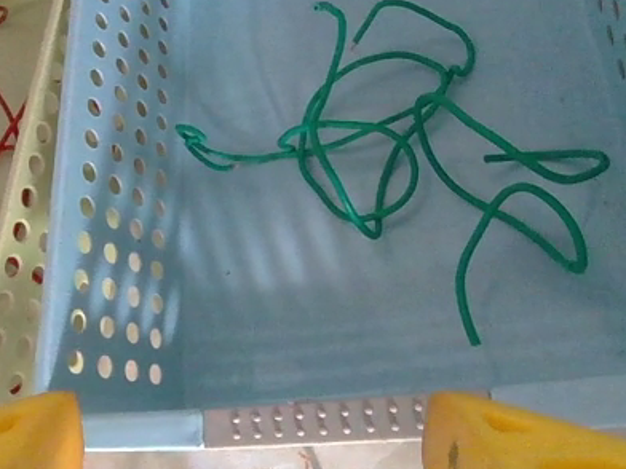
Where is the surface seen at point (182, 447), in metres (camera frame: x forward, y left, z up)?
(0.181, 0.037, -0.061)

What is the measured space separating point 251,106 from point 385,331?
12.8 centimetres

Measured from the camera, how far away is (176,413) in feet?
0.61

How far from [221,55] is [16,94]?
5.89 inches

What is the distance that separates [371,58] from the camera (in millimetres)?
286

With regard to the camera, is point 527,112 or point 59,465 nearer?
point 59,465

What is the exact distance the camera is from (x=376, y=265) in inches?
10.34

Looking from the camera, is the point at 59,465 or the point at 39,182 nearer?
the point at 59,465

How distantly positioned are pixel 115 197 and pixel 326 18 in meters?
0.14

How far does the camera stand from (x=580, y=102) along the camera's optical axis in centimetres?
25.0

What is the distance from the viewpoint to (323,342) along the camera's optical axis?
0.26 m

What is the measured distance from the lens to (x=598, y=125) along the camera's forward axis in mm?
245

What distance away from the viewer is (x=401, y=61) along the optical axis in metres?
0.28

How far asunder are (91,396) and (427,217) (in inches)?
5.76

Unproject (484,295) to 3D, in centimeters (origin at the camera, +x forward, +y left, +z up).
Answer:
(24.5, -6.3, -2.2)

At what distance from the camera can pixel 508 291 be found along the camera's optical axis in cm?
24.2

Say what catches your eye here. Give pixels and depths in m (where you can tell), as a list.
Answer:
- green cable (376,126)
- blue basket (130,37): 0.287 m

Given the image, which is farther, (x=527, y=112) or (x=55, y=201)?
(x=527, y=112)
